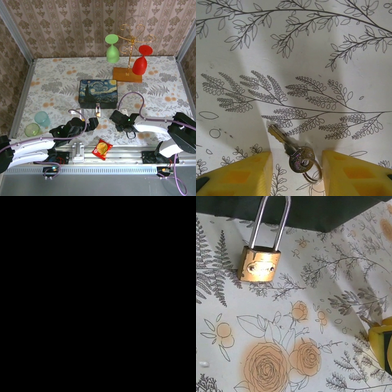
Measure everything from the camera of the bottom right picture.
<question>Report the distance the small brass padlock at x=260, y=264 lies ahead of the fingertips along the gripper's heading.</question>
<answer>0.084 metres.</answer>
